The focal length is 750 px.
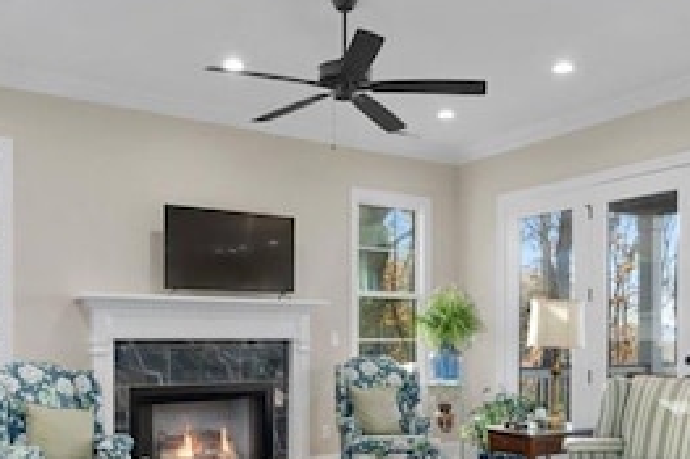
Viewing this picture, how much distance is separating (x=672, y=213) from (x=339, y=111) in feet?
8.41

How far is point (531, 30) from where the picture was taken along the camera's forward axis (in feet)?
14.6

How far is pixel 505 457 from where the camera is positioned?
569 centimetres

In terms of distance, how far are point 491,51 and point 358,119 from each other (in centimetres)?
157

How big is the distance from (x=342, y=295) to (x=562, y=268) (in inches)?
72.8

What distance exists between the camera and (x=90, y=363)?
5156 mm

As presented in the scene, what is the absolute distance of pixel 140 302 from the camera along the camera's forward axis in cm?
525

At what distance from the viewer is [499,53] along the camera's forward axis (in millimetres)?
4829

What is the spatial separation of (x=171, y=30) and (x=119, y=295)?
185 centimetres

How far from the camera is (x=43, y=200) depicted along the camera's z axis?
519 cm

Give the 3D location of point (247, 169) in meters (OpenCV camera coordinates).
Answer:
(-0.77, -0.45, 6.10)

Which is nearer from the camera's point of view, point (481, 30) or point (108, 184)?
point (481, 30)

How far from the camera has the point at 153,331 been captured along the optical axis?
17.5 feet

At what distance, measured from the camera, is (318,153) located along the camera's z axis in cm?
646

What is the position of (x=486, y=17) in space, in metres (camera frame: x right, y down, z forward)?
(0.79, -1.15, 4.30)

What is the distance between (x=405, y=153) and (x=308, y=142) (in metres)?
0.99

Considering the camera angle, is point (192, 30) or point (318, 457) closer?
point (192, 30)

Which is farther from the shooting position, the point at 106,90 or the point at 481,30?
the point at 106,90

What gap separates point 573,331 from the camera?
15.8ft

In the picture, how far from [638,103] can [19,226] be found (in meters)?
4.42

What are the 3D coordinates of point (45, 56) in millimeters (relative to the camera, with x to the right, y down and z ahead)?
(-1886, -1062, 4939)
